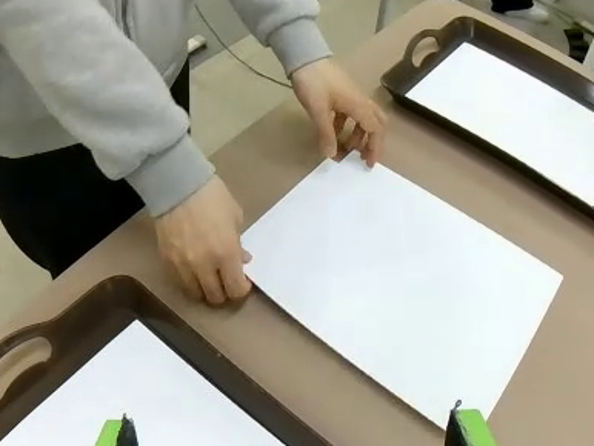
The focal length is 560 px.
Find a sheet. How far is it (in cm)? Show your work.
Position in the image: (425, 300)
Edge pixels: (274, 206), (518, 362)
Apparent span = √((518 − 274)² + (362 − 206)²) = 290 px
Physical span ≈ 31.2 cm
Depth = focal length × physical span / apparent span = 560 × 31.2 / 290 = 60.2 cm
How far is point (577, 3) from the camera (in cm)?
265.6
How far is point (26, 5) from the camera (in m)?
0.39
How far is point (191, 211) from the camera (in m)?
0.50
